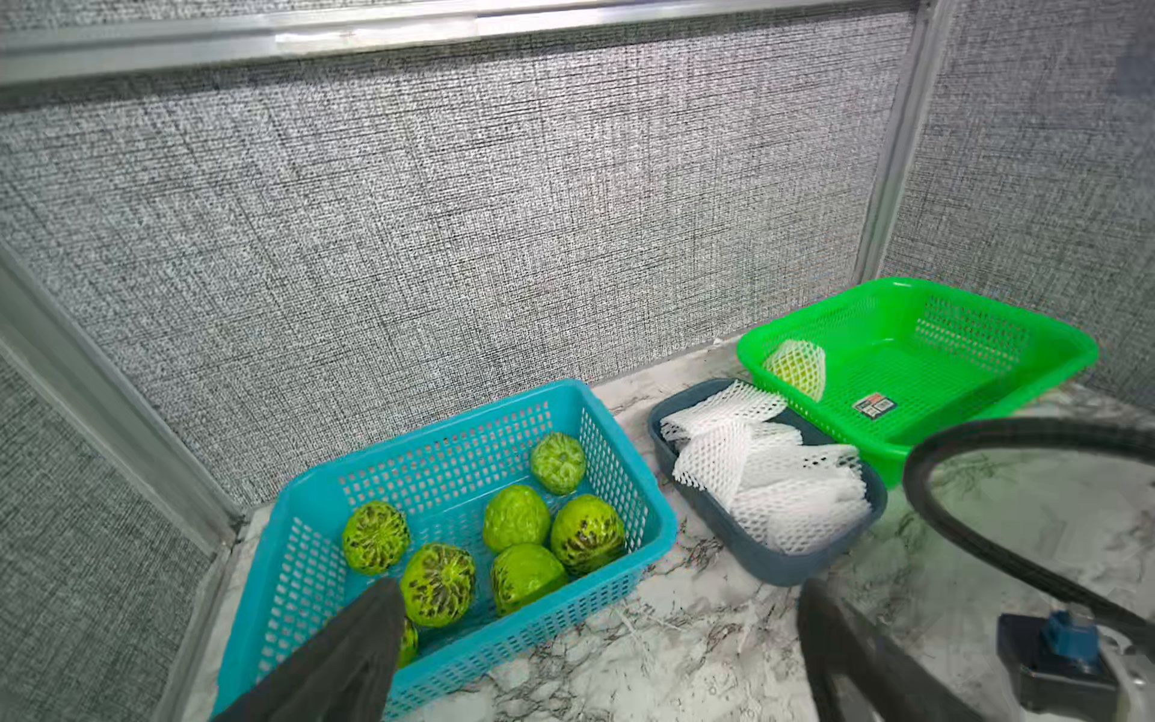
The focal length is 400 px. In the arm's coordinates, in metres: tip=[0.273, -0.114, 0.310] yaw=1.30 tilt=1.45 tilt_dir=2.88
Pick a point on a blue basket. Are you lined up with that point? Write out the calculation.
Blue basket: pixel (656, 518)
Going straight down, the gripper lands: below the image
Gap right in the image ≈ 0.036 m
Gap up in the image ≈ 0.172 m
Image right, in the arm's axes = (cos(yaw), sin(yaw)) = (cos(1.30), sin(1.30)) = (0.267, 0.964)
Image up, in the arm's axes = (-sin(yaw), cos(yaw)) = (-0.964, 0.267)
Move = gap right · image right + gap up · image up = 0.036 · (0.267, 0.964) + 0.172 · (-0.964, 0.267) = (-0.156, 0.081) m
New position = tip + move = (0.273, -0.114) + (-0.156, 0.081) = (0.117, -0.033) m
Distance to move = √((-0.156)² + 0.081²) = 0.176 m
Lined up (within 0.02 m)? 0.176 ≥ 0.02, so no
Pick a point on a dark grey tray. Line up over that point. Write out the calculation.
Dark grey tray: pixel (788, 568)
Going straight down, the gripper lands: below the image
Gap right in the image ≈ 0.150 m
Gap up in the image ≈ 0.154 m
Image right, in the arm's axes = (cos(yaw), sin(yaw)) = (cos(1.30), sin(1.30)) = (0.267, 0.964)
Image up, in the arm's axes = (-sin(yaw), cos(yaw)) = (-0.964, 0.267)
Move = gap right · image right + gap up · image up = 0.150 · (0.267, 0.964) + 0.154 · (-0.964, 0.267) = (-0.108, 0.186) m
New position = tip + move = (0.273, -0.114) + (-0.108, 0.186) = (0.165, 0.072) m
Distance to move = √((-0.108)² + 0.186²) = 0.215 m
Already lined up (within 0.02 m)? 0.215 ≥ 0.02, so no
